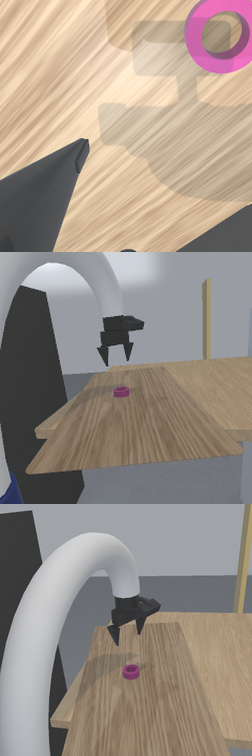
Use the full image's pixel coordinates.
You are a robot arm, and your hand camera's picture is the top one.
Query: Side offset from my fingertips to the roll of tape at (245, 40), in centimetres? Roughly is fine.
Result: Something like 5 cm to the right.
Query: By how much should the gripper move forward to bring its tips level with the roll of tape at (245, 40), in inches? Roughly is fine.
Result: Estimated 3 in.
